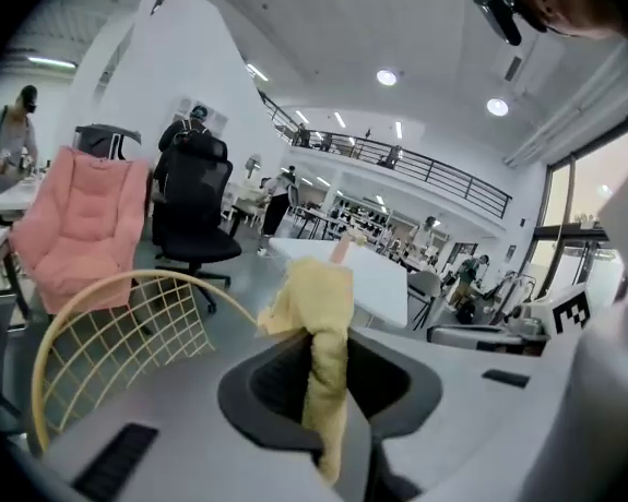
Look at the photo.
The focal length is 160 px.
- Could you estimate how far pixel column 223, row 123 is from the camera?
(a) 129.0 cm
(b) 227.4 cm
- (b) 227.4 cm
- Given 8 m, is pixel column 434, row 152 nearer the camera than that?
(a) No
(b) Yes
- (b) Yes
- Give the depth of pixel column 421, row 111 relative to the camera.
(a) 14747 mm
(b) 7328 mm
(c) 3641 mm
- (c) 3641 mm
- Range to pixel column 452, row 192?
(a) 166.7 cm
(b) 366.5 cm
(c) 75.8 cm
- (b) 366.5 cm
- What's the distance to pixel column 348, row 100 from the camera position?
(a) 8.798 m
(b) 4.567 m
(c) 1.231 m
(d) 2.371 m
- (b) 4.567 m
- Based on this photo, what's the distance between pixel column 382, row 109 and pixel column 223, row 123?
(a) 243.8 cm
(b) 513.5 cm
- (b) 513.5 cm
